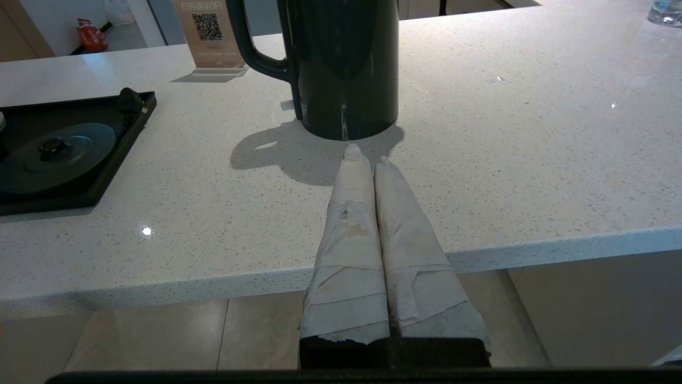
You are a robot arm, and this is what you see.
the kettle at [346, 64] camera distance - 37.8 centimetres
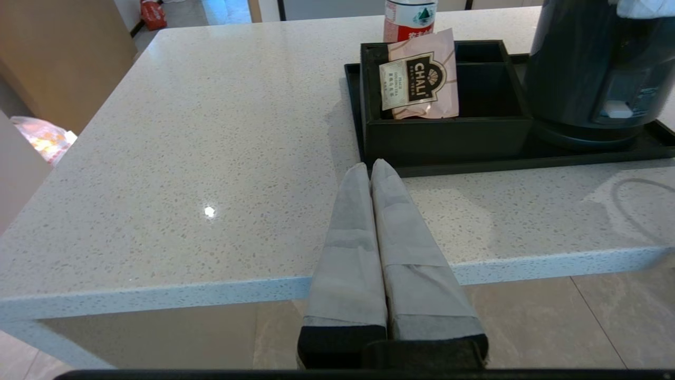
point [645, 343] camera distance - 106.8 centimetres
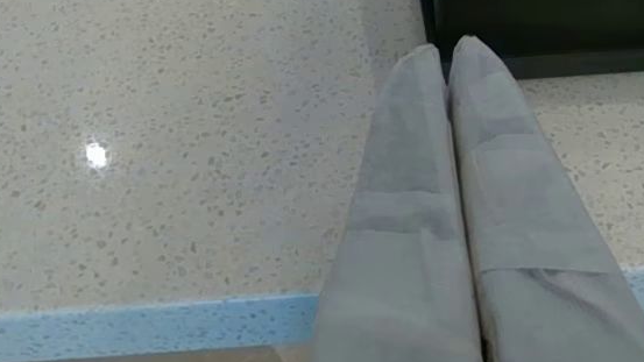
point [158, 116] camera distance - 37.6 centimetres
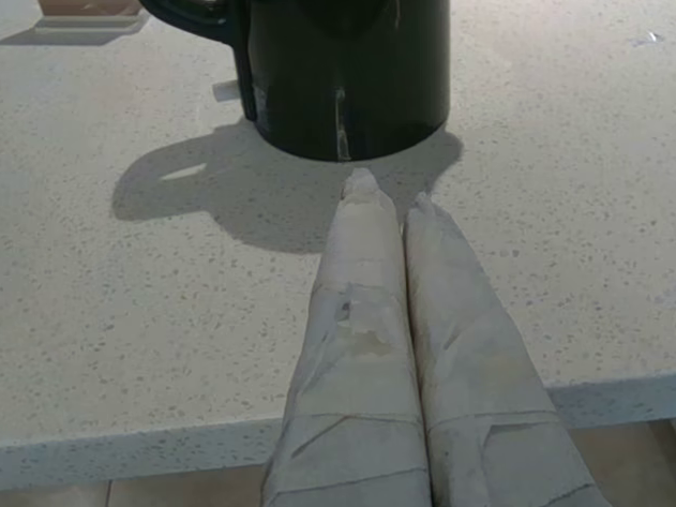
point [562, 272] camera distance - 36.5 centimetres
